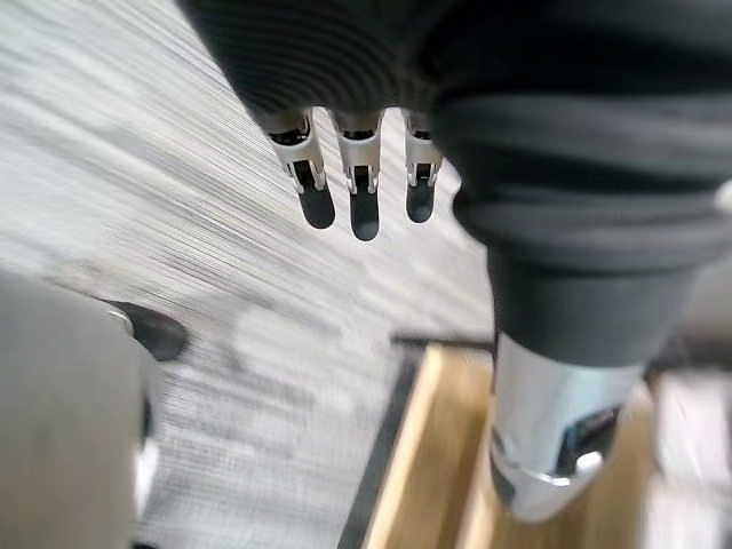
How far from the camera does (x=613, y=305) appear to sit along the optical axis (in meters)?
0.056

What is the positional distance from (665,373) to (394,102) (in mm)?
357

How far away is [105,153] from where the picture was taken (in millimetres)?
483

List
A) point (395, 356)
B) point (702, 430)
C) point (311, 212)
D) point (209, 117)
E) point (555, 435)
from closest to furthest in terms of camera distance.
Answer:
point (555, 435), point (311, 212), point (702, 430), point (209, 117), point (395, 356)

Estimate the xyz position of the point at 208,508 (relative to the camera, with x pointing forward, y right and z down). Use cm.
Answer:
(50.6, -24.6, 33.0)

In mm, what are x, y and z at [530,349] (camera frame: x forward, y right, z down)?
(85, 38, 16)

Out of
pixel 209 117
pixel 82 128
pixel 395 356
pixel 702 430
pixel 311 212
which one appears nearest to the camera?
pixel 311 212

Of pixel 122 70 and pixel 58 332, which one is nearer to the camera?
pixel 58 332

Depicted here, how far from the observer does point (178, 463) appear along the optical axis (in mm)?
493

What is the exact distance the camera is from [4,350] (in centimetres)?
14.4

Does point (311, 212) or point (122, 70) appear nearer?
point (311, 212)

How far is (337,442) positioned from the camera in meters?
0.624

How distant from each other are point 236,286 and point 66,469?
0.423 meters

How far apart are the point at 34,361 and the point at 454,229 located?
786 mm

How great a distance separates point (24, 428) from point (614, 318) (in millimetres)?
210

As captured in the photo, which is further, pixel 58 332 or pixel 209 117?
pixel 209 117

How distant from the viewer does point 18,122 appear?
1.419 ft

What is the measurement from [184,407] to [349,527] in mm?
362

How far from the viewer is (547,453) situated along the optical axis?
11.1 cm

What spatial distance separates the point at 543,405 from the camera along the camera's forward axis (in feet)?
0.316

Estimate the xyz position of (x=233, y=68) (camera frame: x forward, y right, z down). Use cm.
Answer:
(6.7, -2.7, -4.1)

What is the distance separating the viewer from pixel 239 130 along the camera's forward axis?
1.926ft

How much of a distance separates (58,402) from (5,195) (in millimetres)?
439
